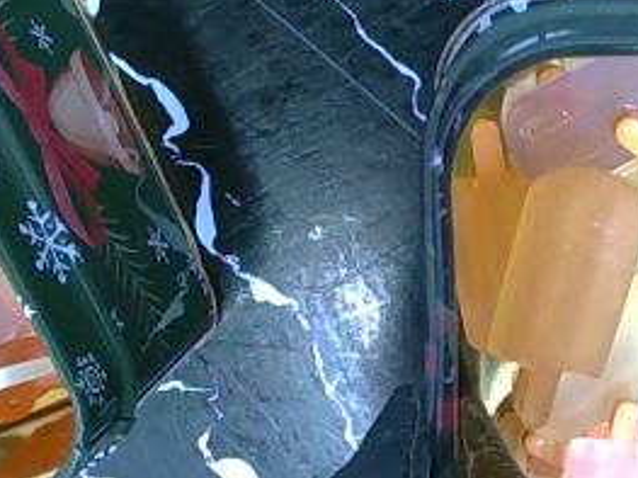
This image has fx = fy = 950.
Between point x=554, y=469 and point x=316, y=117, the one more in the foreground is point x=554, y=469.
The scene depth at point x=44, y=183 is 13.6 centimetres.
Relative to the camera, point x=226, y=185 sits at a depth of 17.2 centimetres.
Point x=554, y=469 lies at a distance from point x=568, y=90 of about 5.7 centimetres.
